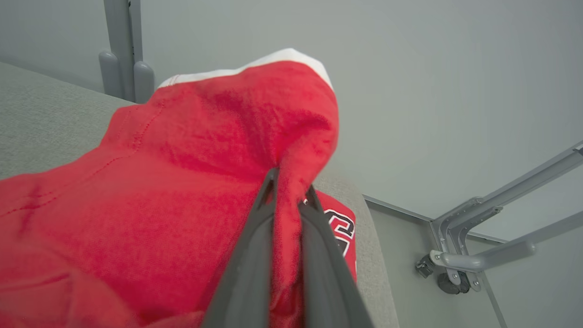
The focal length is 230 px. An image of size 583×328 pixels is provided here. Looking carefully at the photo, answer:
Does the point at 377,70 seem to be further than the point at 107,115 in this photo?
Yes

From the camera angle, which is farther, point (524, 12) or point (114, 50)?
point (114, 50)

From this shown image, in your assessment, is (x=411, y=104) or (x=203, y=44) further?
(x=411, y=104)

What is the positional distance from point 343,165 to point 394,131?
17.3cm

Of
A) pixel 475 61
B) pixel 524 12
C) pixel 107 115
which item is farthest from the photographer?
pixel 475 61

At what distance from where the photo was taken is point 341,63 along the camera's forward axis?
46.8 cm

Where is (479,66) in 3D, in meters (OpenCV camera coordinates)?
(0.384, -0.199, 0.459)

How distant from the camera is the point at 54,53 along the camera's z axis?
0.457 metres

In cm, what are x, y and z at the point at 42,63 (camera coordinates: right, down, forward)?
(-54.2, -21.9, 46.9)

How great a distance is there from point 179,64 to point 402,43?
0.451m

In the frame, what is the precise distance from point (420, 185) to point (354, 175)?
8.93 inches

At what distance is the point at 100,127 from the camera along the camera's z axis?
0.712 feet

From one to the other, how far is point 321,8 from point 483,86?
38.4 cm

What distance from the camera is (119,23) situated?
16.59 inches

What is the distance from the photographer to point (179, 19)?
414mm

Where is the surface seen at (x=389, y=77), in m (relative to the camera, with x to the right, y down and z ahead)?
(0.207, -0.185, 0.488)

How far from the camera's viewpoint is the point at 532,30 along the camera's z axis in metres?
0.392

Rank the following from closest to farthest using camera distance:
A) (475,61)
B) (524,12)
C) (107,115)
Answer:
(107,115) < (524,12) < (475,61)

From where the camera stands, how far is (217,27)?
16.67 inches

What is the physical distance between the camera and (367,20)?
40.9 cm

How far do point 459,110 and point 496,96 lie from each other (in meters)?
0.072

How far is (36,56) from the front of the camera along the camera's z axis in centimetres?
45.8

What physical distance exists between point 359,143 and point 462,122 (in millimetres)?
246
